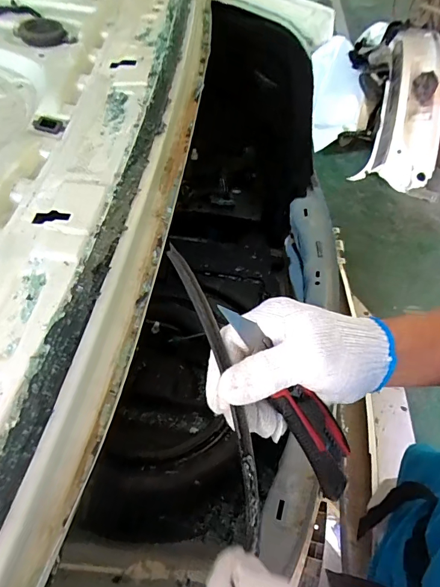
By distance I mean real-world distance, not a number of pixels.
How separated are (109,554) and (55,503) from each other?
58.0 cm

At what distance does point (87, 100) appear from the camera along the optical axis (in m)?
0.492

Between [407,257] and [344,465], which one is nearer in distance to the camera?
[344,465]

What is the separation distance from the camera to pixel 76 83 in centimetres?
51.2

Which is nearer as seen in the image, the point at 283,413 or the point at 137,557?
the point at 283,413

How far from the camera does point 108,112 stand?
0.477 metres

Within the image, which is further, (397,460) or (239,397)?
(397,460)

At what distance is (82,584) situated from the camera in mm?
640

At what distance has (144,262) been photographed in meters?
0.381

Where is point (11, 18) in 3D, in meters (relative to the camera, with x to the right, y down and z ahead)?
(-0.281, -0.368, 0.556)

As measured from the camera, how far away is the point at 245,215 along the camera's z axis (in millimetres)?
1221

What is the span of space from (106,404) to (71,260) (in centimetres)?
12.8

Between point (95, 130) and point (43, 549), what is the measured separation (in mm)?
409

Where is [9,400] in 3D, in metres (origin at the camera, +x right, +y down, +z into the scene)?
(-0.147, 0.075, 0.268)

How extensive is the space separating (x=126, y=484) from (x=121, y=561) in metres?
0.133

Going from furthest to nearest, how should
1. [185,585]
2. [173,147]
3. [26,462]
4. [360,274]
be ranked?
1. [360,274]
2. [185,585]
3. [173,147]
4. [26,462]

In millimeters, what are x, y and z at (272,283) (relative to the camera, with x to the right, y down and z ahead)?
(146, -25, 1081)

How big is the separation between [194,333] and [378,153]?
2.114m

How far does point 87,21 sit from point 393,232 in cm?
192.0

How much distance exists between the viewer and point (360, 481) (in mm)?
782

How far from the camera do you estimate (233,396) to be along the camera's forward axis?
9.65 inches

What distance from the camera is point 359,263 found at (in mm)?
1946

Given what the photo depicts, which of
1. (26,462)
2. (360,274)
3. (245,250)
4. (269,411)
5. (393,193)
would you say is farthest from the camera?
(393,193)
